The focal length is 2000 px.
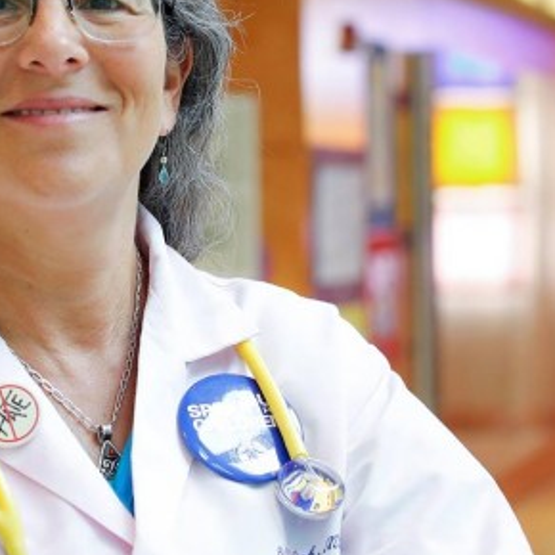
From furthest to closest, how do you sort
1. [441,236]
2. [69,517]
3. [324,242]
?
1. [441,236]
2. [324,242]
3. [69,517]

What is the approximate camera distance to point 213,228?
2.36 metres

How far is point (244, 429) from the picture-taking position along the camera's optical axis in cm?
208

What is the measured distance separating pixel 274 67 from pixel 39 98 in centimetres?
664

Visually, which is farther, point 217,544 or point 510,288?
point 510,288

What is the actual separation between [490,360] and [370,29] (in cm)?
345

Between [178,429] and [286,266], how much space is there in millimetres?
6560

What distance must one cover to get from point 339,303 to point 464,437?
2999mm

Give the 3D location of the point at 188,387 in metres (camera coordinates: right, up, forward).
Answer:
(-0.09, -0.11, 2.09)

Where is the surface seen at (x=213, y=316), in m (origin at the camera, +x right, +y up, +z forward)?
(-0.07, -0.04, 2.14)

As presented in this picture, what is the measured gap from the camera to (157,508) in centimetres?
195

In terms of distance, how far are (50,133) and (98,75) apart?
0.08 m

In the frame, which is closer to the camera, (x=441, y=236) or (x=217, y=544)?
(x=217, y=544)

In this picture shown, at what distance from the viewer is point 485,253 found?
12.8m

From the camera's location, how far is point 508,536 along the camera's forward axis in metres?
2.12

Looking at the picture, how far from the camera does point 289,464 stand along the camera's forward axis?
6.71ft

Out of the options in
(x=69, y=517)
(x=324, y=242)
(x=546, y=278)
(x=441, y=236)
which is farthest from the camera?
(x=546, y=278)

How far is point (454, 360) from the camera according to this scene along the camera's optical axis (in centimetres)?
1176

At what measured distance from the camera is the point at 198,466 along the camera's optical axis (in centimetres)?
203

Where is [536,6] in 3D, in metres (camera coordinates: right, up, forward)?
(1.62, 1.69, 12.67)

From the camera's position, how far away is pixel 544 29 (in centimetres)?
1475

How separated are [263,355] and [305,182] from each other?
6416 millimetres

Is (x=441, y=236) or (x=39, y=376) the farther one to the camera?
(x=441, y=236)
